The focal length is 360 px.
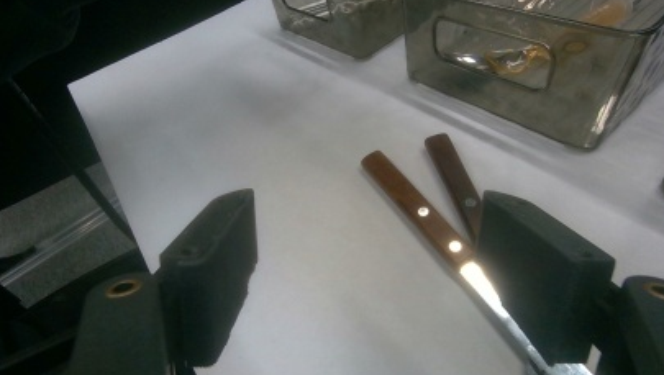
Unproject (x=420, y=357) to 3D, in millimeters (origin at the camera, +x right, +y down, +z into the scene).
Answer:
(40, 77, 160)

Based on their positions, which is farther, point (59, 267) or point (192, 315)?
point (59, 267)

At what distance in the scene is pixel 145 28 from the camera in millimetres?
1057

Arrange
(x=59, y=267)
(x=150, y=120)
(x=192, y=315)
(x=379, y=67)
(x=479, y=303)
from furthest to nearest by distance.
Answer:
1. (x=59, y=267)
2. (x=150, y=120)
3. (x=379, y=67)
4. (x=479, y=303)
5. (x=192, y=315)

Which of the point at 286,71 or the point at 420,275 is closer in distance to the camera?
the point at 420,275

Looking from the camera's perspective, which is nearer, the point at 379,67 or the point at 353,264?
the point at 353,264

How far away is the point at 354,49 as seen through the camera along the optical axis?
1.085 feet

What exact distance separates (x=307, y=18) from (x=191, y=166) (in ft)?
0.630

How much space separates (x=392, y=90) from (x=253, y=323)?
208 mm

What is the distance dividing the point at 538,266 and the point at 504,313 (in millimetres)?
102

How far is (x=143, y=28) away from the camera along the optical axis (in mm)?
1056

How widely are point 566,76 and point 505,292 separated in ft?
0.520

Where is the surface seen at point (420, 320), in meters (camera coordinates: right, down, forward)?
(0.043, 0.064, 0.171)

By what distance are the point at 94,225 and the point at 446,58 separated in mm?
1379

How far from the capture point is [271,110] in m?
0.313

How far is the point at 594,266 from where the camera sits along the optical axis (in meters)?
0.066

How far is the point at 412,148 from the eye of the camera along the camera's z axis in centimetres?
24.8

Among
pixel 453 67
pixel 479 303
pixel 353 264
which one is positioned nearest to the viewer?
pixel 479 303

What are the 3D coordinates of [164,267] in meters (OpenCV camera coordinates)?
(-0.032, 0.015, 0.067)

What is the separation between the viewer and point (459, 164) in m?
0.216

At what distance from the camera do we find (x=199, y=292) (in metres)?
0.067

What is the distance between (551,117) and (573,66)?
0.036 metres

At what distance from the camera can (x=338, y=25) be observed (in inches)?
12.79
